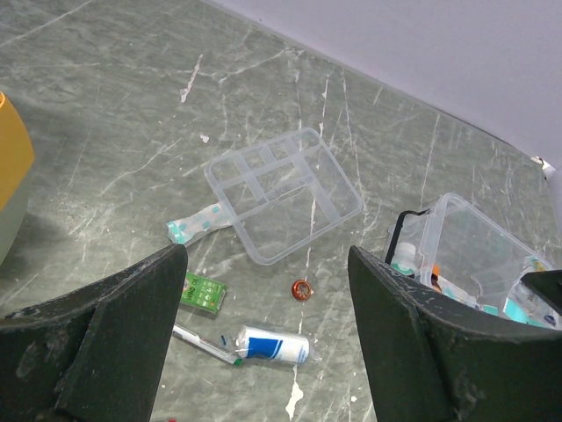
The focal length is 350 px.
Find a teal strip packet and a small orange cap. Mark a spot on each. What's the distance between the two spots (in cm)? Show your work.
Teal strip packet: at (198, 224), depth ≈ 41.7 cm
Small orange cap: at (301, 288), depth ≈ 45.1 cm
Gap in the image plane ≈ 15.3 cm
Depth gap = 45.1 - 41.7 = 3.4 cm
Total distance = √(gap in the image plane² + depth gap²) = √(15.3² + 3.4²) = 15.7 cm
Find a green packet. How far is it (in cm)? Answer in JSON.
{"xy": [203, 292], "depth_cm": 38.7}
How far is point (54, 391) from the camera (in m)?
0.07
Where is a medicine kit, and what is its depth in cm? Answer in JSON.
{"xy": [470, 230], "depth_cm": 49.6}
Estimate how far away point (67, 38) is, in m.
0.46
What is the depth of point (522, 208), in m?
0.73
